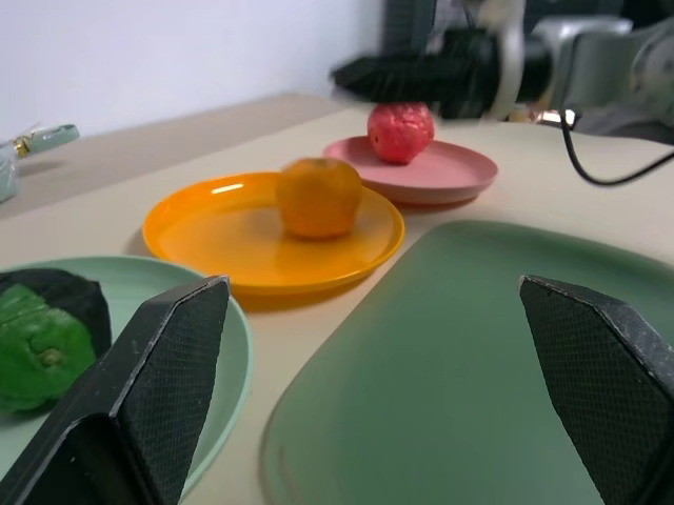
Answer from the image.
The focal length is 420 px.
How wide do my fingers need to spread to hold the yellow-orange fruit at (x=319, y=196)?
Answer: 6.5 centimeters
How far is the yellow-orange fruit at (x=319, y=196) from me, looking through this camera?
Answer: 30.9 centimeters
